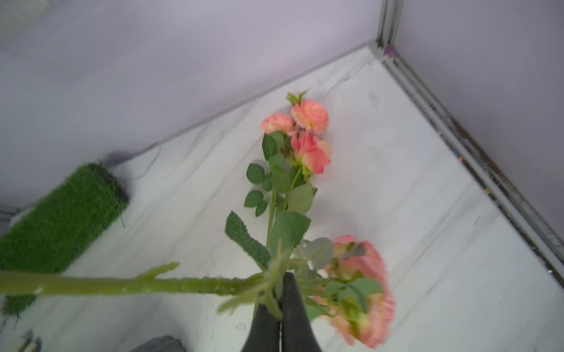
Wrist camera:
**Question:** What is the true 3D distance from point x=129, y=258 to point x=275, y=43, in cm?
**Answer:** 54.8 cm

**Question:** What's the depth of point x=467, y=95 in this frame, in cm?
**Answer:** 33.6 cm

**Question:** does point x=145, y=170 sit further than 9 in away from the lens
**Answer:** yes

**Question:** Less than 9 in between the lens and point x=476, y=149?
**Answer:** no

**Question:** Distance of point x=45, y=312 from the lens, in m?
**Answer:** 0.439 m

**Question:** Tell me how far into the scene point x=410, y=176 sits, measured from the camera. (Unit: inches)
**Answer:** 13.2 in

